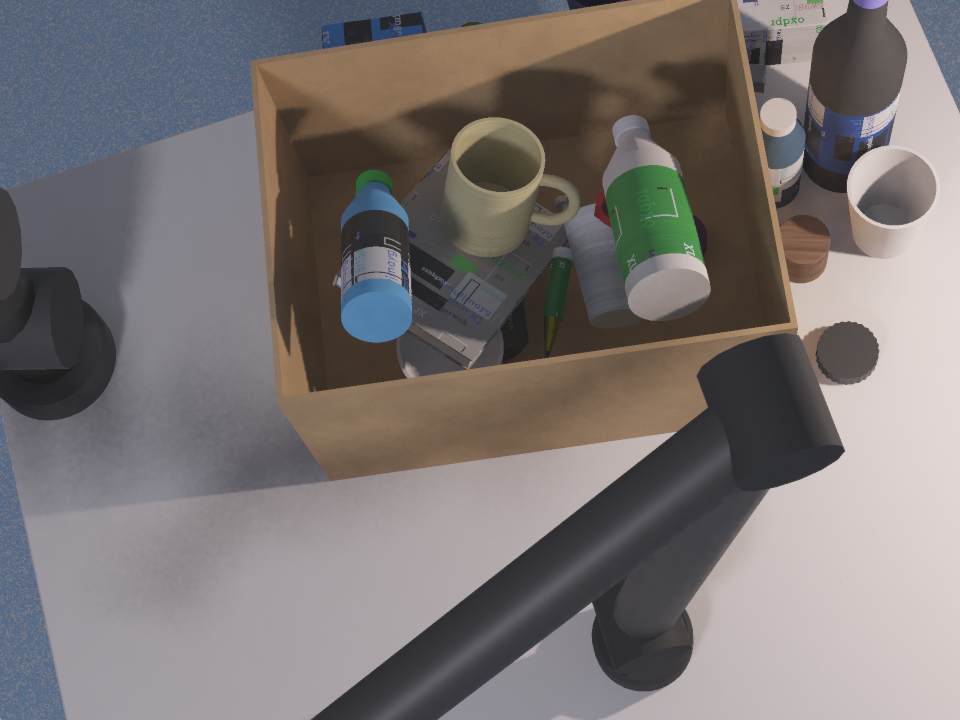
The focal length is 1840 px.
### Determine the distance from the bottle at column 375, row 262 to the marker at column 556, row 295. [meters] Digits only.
0.2

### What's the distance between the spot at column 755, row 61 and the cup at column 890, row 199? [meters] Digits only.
0.2

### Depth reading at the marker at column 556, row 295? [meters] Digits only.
1.5

